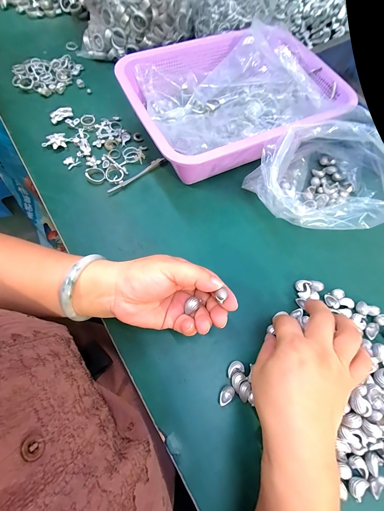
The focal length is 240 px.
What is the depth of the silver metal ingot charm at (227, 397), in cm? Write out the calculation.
Opposite edges: (231, 386), (221, 406)
Physical size ≈ 2.4 cm
Size in the image = √((231 − 221)² + (406 − 386)²) = 22 px
Distance = focal length × physical size / size in the image = 240 × 2.4 / 22 = 26.2 cm
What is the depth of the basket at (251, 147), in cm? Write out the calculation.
Opposite edges: (147, 134), (307, 47)
Physical size ≈ 28.1 cm
Size in the image = √((307 − 147)² + (134 − 47)²) = 182 px
Distance = focal length × physical size / size in the image = 240 × 28.1 / 182 = 37.1 cm
